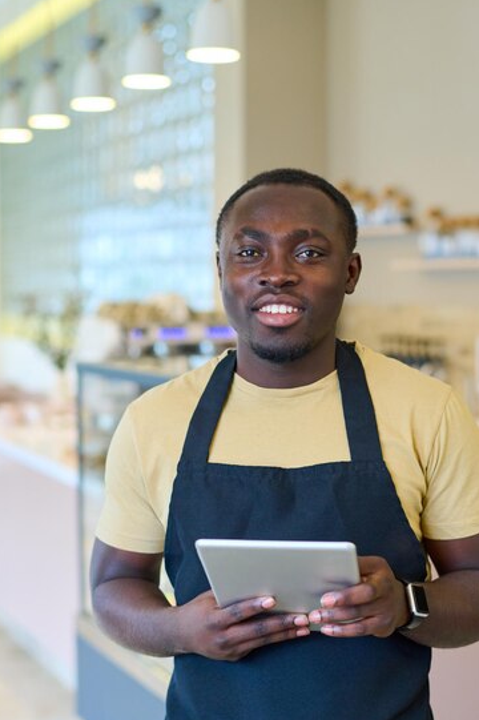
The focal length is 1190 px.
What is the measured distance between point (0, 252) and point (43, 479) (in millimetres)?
5641

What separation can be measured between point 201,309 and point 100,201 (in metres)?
1.75

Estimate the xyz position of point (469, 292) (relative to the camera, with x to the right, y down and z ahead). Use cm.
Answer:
(105, -31, 543)

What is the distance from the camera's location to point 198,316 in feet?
15.6

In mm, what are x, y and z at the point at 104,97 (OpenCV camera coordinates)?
(-582, -1131, 5139)

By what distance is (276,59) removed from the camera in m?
6.37

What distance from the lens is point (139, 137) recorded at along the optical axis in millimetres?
7561

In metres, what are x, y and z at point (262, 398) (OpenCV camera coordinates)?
(0.03, 0.05, 1.53)

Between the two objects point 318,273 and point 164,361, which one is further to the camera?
point 164,361

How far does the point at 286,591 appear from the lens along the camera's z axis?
4.45 ft

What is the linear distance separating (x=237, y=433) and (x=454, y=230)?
4.08 m

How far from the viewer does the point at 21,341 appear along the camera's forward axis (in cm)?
930

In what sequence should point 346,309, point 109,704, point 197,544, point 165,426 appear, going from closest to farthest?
1. point 197,544
2. point 165,426
3. point 109,704
4. point 346,309

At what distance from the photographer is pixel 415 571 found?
148cm

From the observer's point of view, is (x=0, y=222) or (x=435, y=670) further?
(x=0, y=222)

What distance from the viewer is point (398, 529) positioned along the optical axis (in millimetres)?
1465

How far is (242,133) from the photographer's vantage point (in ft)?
20.7

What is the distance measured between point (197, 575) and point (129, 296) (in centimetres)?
640

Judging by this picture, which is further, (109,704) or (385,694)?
(109,704)

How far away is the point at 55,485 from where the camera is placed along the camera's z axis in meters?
4.51

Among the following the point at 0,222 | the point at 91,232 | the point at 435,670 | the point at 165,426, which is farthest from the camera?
the point at 0,222

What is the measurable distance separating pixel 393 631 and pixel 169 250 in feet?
19.5

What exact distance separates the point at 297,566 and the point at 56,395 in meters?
4.82
